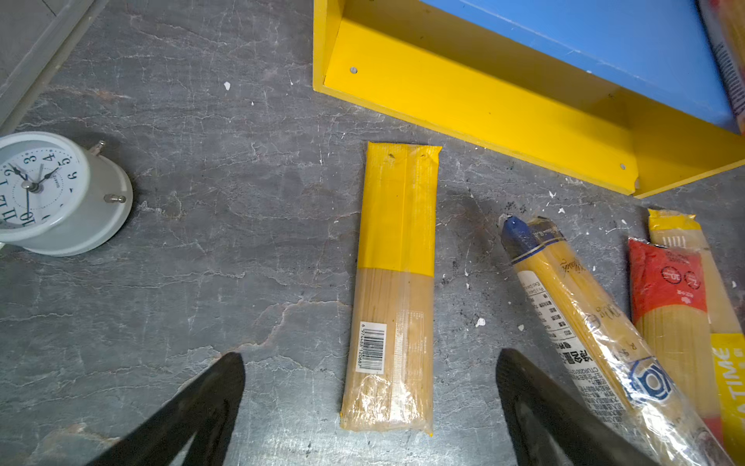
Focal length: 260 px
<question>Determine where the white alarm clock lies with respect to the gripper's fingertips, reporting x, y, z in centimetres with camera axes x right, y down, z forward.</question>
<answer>(-22.7, -7.1, 9.9)</answer>
